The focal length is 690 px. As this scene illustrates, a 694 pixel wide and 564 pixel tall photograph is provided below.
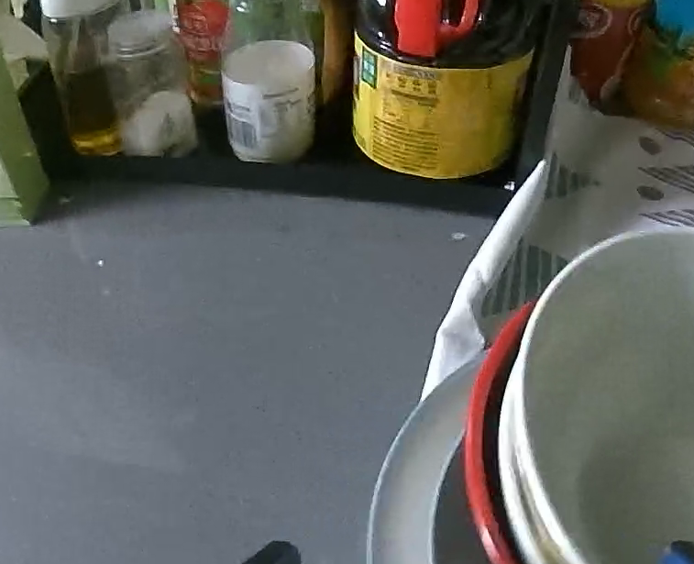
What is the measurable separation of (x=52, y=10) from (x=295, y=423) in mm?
280

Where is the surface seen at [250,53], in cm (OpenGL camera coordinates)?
(-5.9, 13.1, -37.6)

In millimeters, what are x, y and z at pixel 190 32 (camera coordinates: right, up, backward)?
(-100, 154, -394)

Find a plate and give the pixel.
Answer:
[405, 511]

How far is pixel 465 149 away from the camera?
0.366 meters

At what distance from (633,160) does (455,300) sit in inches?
7.54

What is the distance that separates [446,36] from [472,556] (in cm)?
24.3

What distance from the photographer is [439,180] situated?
38.2 centimetres

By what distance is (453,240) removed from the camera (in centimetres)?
38.7

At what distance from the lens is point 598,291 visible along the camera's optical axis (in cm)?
20.6

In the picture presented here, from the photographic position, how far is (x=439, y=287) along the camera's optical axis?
36.5cm

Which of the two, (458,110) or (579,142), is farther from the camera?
(579,142)

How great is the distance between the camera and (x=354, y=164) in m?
0.406

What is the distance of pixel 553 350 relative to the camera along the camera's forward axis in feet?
0.644

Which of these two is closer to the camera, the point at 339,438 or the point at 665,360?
the point at 665,360

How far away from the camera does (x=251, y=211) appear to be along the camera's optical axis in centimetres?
40.7

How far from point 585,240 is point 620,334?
0.583 feet

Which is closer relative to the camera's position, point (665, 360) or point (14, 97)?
point (665, 360)
